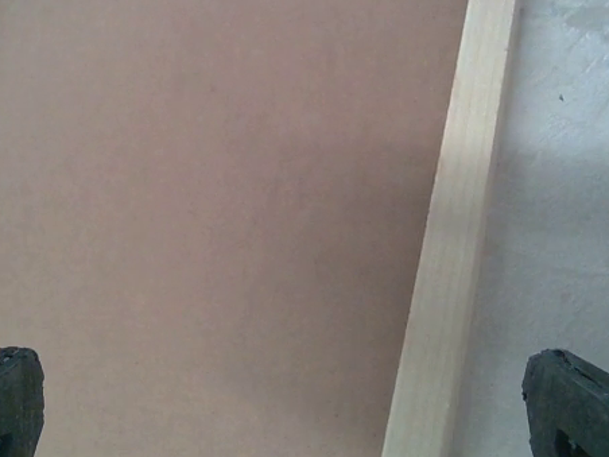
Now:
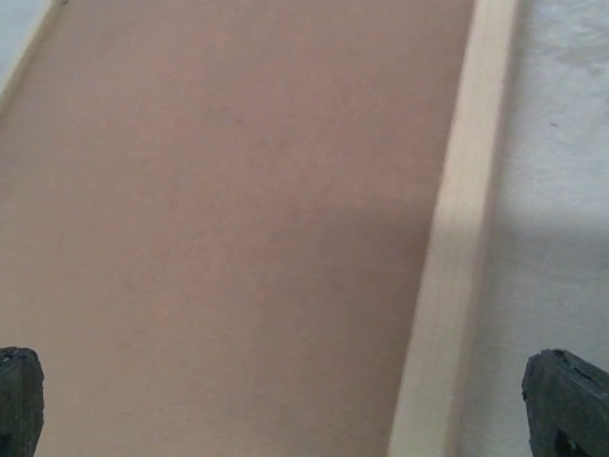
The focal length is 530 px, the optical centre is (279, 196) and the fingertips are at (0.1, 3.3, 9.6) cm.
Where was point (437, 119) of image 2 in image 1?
[433, 90]
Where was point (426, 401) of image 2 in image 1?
[421, 404]
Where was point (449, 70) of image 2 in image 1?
[448, 31]
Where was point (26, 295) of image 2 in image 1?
out of view
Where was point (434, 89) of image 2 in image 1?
[430, 55]
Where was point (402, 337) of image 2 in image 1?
[398, 324]
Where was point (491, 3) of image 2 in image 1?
out of view
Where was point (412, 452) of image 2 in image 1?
out of view
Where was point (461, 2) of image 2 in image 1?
out of view
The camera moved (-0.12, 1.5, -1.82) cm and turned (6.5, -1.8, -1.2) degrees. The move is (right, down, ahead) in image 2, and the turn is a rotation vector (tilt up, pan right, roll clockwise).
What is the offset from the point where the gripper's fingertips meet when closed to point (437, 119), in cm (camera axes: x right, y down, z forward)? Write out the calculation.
In image 1: (433, 90)
Lens distortion: small
With the camera's turn undone = (433, 90) rotated by (-6.5, 1.8, 1.2) degrees = (450, 154)
Shift in y = 154 - 119 = 35 px
Pixels from centre = 154 - 196 = -42 px
Depth = (focal length × move down - pixels from centre × move ahead) / shift = (530 × 1.5 - (-42) × (-1.82)) / 35 = (795 - 76.44) / 35 = 718.56 / 35 = 20.5 cm
Right of the camera = (x - centre x) × depth / focal length = (437 - 279) × 20.5 / 530 = 6.1 cm
Down from the camera = (y - centre y) × depth / focal length = (119 - 196) × 20.5 / 530 = -3.0 cm
From the fingertips = (right, down, depth) - fingertips = (6.1, -3.0, 20.5) - (0.1, 3.3, 9.6) = (6.0, -6.3, 10.9) cm
Would closing now pinch that exact spot? no
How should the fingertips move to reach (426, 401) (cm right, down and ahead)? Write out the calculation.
In image 1: (421, 404)
Lens distortion: small
With the camera's turn undone = (421, 404) rotated by (-6.5, 1.8, 1.2) degrees = (442, 483)
Shift in y = 483 - 401 = 82 px
Pixels from centre = 483 - 196 = 287 px
Depth = (focal length × move down - pixels from centre × move ahead) / shift = (530 × 1.5 - 287 × (-1.82)) / 82 = (795 - (-522.34)) / 82 = 1317.34 / 82 = 16.1 cm
Right of the camera = (x - centre x) × depth / focal length = (426 - 279) × 16.1 / 530 = 4.5 cm
Down from the camera = (y - centre y) × depth / focal length = (401 - 196) × 16.1 / 530 = 6.2 cm
From the fingertips = (right, down, depth) - fingertips = (4.5, 6.2, 16.1) - (0.1, 3.3, 9.6) = (4.4, 2.9, 6.5) cm
Would closing now pinch that exact spot? no
